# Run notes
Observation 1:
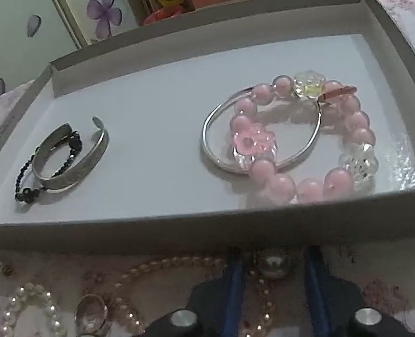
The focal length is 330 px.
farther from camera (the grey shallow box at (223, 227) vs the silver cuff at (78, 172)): The silver cuff
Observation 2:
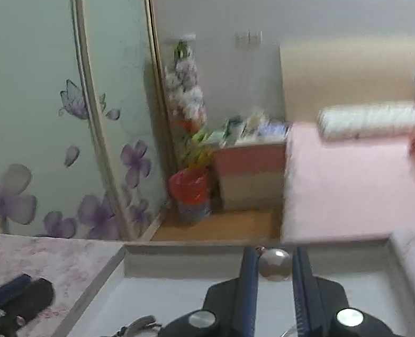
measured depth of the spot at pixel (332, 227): 38 inches
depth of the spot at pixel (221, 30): 83 inches
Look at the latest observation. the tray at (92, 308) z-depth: 13 inches
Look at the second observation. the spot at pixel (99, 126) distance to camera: 63 inches
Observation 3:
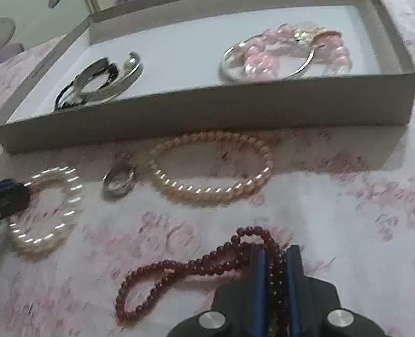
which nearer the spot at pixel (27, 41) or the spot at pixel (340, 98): The spot at pixel (340, 98)
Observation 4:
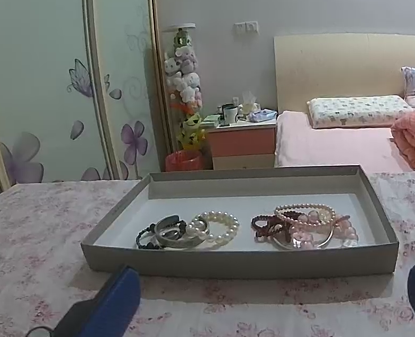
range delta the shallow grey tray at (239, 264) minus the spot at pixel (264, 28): -73 inches
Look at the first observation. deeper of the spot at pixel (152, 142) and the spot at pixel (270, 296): The spot at pixel (152, 142)
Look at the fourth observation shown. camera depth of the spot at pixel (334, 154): 56 inches
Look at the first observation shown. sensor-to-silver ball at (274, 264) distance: 5 inches
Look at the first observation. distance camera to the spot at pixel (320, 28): 9 inches
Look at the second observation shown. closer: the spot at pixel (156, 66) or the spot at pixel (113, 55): The spot at pixel (113, 55)
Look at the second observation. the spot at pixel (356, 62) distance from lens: 74 inches
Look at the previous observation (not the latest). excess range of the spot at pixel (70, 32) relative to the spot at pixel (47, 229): 6 inches
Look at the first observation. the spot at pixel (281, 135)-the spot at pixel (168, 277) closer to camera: The spot at pixel (168, 277)
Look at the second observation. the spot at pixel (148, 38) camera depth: 85 inches
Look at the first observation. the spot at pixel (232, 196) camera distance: 6 inches
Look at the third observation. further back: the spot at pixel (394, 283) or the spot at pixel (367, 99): The spot at pixel (367, 99)
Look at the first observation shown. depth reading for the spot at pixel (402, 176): 5 inches
